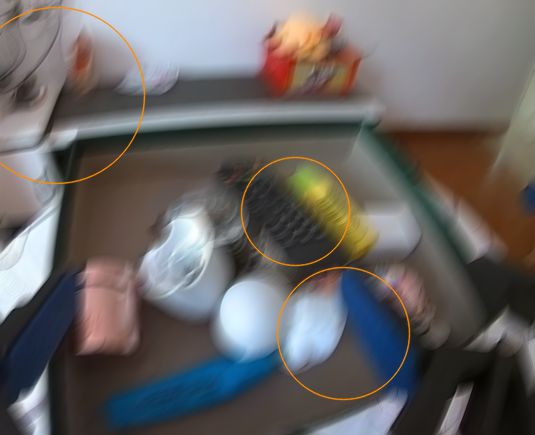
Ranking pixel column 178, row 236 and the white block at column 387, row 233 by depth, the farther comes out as the white block at column 387, row 233.
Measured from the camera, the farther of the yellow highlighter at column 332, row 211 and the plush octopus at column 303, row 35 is the plush octopus.
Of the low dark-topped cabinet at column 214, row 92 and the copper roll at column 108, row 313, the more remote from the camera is the low dark-topped cabinet.
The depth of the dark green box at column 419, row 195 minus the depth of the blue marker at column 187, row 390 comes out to 0.095 m.
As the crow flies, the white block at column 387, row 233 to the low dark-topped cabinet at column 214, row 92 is 0.924 m.
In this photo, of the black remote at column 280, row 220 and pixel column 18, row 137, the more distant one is pixel column 18, row 137.
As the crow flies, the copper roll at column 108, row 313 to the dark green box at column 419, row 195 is 0.248 m.
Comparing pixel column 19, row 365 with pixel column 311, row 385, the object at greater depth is pixel column 311, row 385.
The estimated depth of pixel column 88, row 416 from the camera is 0.133 m.
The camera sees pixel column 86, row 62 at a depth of 0.809 m.
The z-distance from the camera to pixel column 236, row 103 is 0.983 m.
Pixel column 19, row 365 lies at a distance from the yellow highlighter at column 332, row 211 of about 0.230 m.
